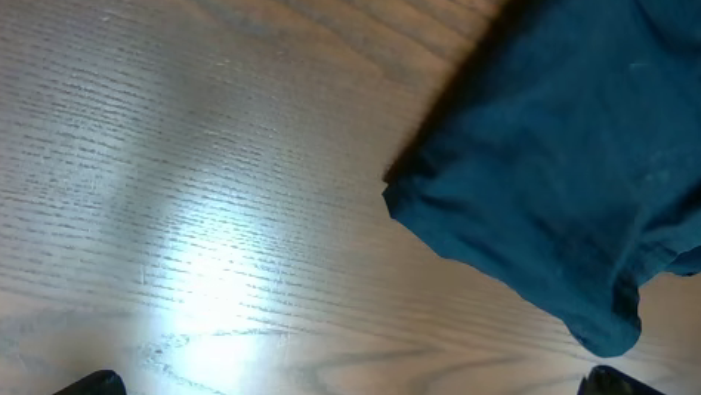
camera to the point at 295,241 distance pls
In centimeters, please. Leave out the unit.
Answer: 30
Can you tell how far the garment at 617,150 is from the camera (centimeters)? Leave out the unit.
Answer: 30
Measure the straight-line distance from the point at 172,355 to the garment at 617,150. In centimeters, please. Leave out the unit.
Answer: 32
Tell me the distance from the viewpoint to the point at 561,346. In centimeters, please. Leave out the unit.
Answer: 40
